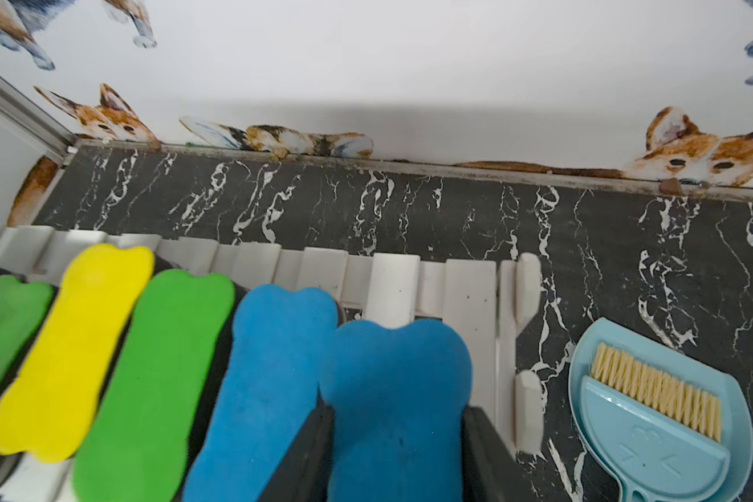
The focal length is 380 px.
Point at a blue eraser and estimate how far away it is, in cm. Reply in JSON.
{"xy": [378, 453], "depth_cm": 8.1}
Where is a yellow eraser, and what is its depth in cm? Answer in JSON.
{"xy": [44, 411], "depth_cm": 13.3}
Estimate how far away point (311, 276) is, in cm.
16.4
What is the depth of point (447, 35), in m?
0.374
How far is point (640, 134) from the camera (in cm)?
42.8
